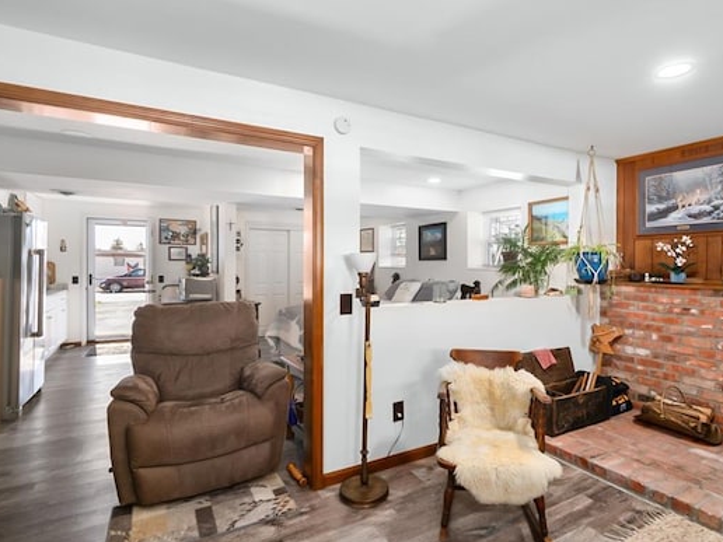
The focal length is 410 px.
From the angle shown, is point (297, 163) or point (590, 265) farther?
point (297, 163)

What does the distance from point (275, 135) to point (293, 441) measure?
7.35 ft

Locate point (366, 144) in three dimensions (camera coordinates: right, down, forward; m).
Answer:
(0.04, -0.82, 2.65)

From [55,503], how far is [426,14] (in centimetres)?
314

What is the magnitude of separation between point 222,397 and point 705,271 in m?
3.83

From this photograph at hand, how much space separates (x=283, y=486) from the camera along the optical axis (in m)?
2.56

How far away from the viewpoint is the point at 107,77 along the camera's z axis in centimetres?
208

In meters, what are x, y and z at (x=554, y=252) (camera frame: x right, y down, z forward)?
(1.68, -0.16, 3.44)

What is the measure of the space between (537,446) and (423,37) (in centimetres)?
206

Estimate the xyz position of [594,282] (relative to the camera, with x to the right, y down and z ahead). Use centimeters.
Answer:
(191, 9, 322)

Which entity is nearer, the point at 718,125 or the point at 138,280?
the point at 718,125

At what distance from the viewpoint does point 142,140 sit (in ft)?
12.3

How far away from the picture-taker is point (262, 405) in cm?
263

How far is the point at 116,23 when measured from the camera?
1850mm

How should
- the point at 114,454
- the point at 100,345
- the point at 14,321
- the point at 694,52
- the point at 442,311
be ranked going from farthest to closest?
1. the point at 100,345
2. the point at 14,321
3. the point at 442,311
4. the point at 114,454
5. the point at 694,52

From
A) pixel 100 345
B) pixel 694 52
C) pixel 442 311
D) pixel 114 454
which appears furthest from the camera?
pixel 100 345

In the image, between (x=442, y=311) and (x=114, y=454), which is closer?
(x=114, y=454)

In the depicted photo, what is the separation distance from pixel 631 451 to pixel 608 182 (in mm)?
2364

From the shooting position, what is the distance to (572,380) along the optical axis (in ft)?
11.1

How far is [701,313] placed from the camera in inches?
119

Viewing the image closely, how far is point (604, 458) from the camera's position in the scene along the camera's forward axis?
8.50ft

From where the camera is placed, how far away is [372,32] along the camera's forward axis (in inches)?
71.0

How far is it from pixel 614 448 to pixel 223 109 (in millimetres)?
3287
